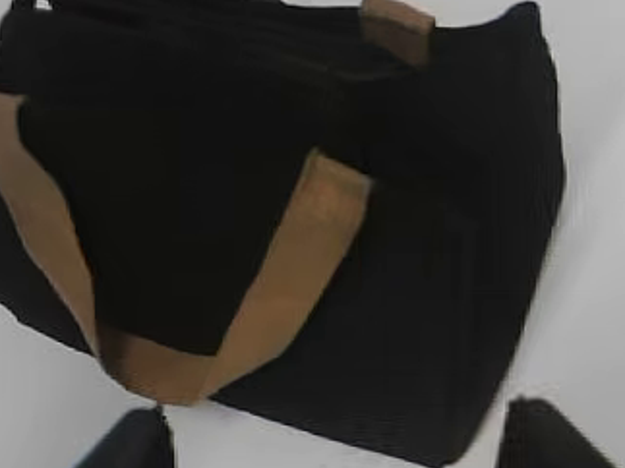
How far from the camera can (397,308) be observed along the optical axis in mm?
355

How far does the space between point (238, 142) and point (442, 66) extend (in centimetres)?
7.4

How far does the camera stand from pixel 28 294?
1.465 ft

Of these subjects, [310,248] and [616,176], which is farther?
[616,176]

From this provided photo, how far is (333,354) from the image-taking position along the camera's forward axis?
0.386 m

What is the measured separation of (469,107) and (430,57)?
0.076 feet

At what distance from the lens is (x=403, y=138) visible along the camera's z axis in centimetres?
32.6

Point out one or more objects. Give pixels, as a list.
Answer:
- bag (382, 262)

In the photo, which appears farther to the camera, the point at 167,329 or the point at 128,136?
the point at 167,329

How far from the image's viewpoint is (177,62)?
330 millimetres

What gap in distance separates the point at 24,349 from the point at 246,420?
0.409 ft

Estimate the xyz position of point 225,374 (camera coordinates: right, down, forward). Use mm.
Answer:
(-37, 59, 398)

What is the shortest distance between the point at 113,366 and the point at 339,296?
12.3 cm

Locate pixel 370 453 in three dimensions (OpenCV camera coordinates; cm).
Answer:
(2.8, 10.5, 44.9)

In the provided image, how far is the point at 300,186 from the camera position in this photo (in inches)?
12.41

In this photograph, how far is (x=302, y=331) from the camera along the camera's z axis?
1.237ft

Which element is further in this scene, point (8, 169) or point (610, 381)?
point (610, 381)

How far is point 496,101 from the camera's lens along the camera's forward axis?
0.326 m
